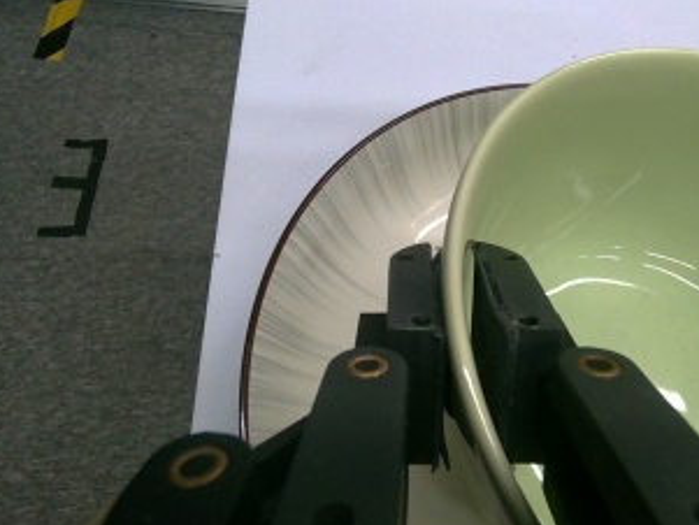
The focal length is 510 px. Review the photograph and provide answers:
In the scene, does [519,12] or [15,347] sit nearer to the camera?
[519,12]

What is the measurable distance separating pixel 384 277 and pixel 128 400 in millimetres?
695

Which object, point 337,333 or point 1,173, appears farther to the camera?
point 1,173

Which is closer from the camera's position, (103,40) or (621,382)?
(621,382)

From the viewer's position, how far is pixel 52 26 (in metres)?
1.03

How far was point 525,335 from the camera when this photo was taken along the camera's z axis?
72 millimetres

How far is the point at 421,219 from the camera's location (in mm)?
148

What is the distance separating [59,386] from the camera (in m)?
0.74

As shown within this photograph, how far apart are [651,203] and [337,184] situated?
96 millimetres

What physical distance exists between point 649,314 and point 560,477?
103 mm

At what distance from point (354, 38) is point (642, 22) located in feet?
0.45

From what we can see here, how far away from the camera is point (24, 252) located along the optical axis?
82.2cm

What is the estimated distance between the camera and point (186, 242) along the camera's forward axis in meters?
0.84

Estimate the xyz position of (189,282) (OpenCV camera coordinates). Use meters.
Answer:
(-0.245, 0.030, 0.812)

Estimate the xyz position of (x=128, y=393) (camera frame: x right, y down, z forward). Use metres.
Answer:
(-0.304, 0.183, 0.736)

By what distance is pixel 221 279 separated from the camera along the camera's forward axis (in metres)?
0.15

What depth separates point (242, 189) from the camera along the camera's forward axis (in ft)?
0.53

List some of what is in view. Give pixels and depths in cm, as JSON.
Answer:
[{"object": "white ribbed plate", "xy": [363, 233], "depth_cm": 13.7}, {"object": "pale green bowl", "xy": [697, 268], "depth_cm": 14.8}]
